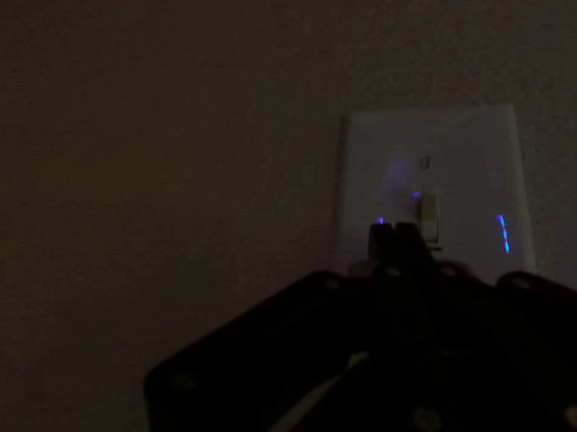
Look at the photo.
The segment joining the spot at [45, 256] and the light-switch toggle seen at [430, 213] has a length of 19.7 centimetres.
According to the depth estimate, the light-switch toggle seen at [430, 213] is 18.9 centimetres from the camera.
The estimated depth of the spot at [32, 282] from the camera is 23.5 centimetres.
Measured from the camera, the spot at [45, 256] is 24.0 centimetres away.
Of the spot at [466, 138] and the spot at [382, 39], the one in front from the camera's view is the spot at [466, 138].
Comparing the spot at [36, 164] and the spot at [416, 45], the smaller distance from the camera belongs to the spot at [416, 45].
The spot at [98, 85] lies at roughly 29.0 centimetres from the camera.
